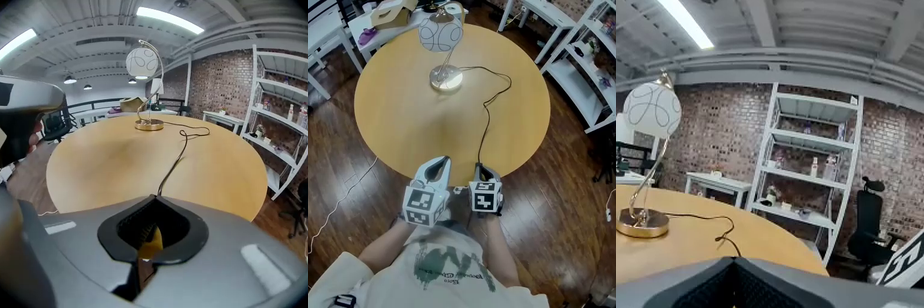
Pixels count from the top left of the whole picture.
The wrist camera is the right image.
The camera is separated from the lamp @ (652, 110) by twenty-seven centimetres.
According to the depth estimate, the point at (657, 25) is two hundred nine centimetres from the camera.
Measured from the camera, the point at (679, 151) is two hundred seventy-two centimetres away.
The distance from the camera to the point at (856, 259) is two hundred five centimetres.
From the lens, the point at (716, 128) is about two hundred sixty-nine centimetres away.
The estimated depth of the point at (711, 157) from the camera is two hundred sixty-two centimetres.
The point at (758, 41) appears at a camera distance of two hundred forty-nine centimetres.
